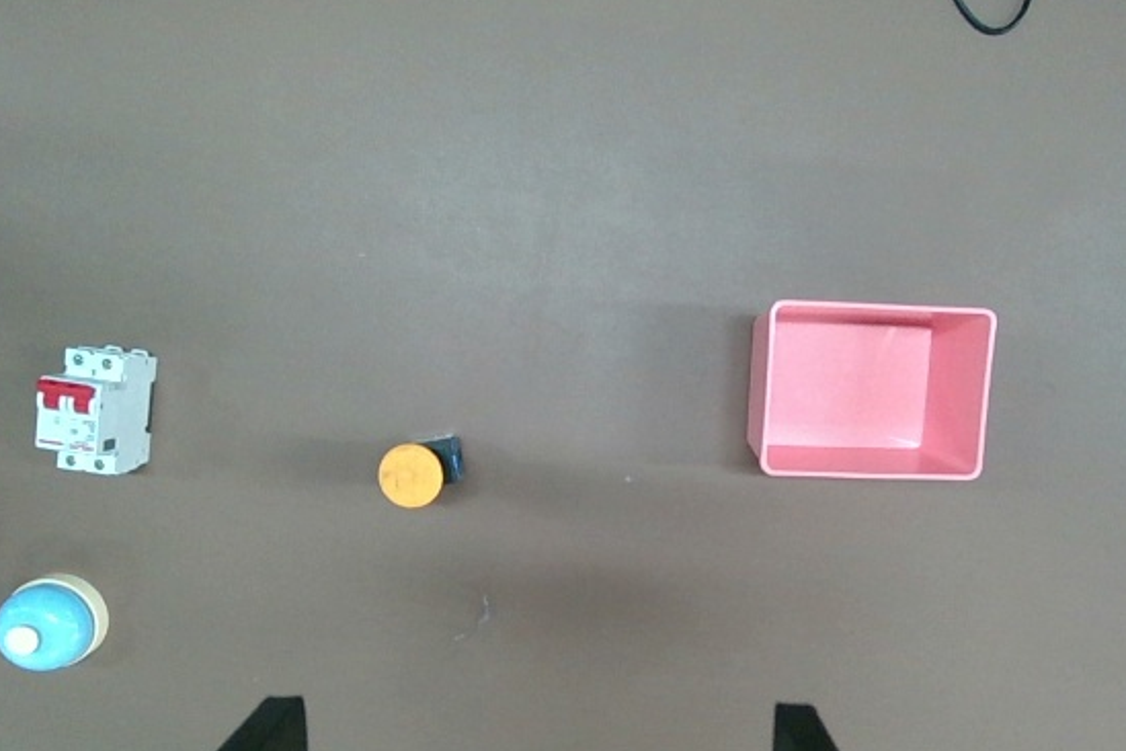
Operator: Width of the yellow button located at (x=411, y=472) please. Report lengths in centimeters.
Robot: I'd say 4.0 cm.
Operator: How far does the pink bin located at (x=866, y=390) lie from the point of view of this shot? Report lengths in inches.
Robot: It's 22.3 in away.
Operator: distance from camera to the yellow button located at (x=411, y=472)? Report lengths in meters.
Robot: Maybe 0.479 m.
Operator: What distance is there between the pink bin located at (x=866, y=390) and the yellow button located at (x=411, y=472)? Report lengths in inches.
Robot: 12.6 in or so.
